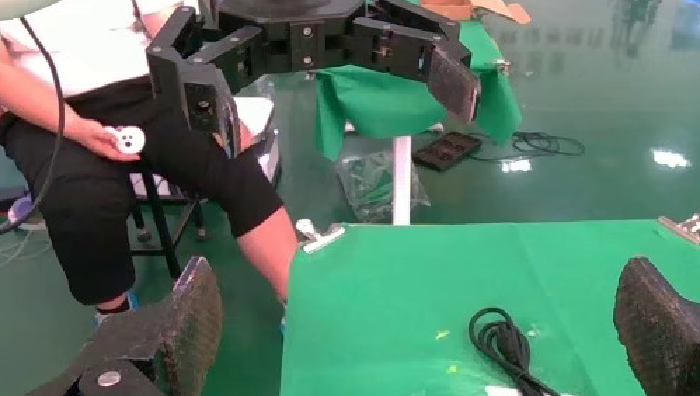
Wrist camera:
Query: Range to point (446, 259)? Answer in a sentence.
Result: Its depth is about 0.88 meters.
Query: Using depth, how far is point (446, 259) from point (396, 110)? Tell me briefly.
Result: Approximately 0.83 meters.
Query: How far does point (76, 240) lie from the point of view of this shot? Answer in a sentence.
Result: It's roughly 1.18 meters from the lens.
